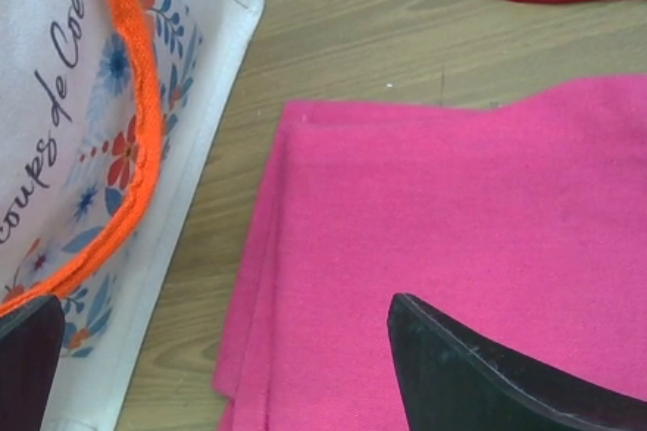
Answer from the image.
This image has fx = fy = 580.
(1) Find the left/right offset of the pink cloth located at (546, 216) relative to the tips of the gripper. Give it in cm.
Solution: 17.0 centimeters to the right.
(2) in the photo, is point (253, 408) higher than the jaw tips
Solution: No.
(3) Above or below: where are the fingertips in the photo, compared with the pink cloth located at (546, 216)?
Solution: Below.
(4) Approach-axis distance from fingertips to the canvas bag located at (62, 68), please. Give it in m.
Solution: 0.127 meters.
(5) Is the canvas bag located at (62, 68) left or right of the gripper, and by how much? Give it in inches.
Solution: 2.7 inches to the left.
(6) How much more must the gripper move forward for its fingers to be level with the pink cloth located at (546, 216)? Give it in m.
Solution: 0.125 meters.
